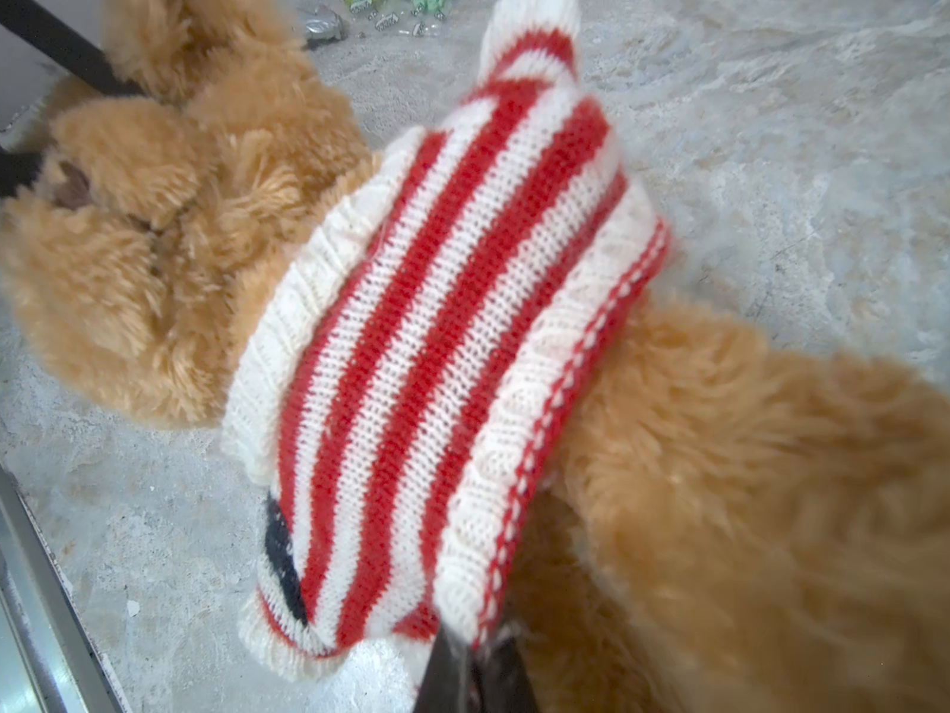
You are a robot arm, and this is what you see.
Input: how far forward must the claw go to be level with the striped sweater at <440, 345>
Output: roughly 0.5 inches
Input: Please check if the fingers are aligned to the striped sweater at <440, 345> within 1.8 inches.
Output: no
